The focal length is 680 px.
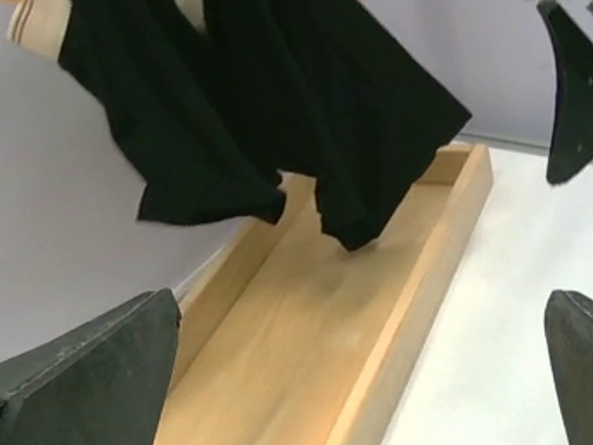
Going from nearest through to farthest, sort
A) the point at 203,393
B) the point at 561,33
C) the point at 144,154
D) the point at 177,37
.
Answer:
the point at 561,33, the point at 144,154, the point at 177,37, the point at 203,393

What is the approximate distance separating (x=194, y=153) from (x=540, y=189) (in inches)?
15.67

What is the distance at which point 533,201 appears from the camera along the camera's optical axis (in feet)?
2.336

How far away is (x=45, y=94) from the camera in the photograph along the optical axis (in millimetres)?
661

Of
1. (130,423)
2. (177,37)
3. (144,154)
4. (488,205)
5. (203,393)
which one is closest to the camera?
(130,423)

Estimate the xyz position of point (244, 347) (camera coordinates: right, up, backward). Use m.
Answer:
(-0.049, -0.121, -0.671)

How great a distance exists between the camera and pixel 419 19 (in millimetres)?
877

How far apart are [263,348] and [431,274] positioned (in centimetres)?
17.8

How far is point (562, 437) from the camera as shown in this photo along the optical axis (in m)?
0.486

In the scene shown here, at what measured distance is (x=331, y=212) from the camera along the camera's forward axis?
0.628 m

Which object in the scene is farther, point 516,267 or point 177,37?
point 516,267

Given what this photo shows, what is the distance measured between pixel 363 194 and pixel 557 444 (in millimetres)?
275

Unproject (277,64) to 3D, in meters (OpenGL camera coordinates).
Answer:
(-0.015, 0.130, -0.568)

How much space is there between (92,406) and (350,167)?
1.684 ft

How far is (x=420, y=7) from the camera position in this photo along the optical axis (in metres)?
0.865

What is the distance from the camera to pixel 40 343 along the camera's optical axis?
70.9 centimetres

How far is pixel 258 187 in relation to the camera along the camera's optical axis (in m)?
0.552

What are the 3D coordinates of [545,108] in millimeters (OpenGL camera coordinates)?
(312, 144, -819)

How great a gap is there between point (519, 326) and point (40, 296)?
1.516 feet

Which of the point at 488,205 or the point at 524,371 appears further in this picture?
the point at 488,205

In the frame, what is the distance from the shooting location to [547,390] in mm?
523

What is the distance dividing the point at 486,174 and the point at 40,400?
691mm
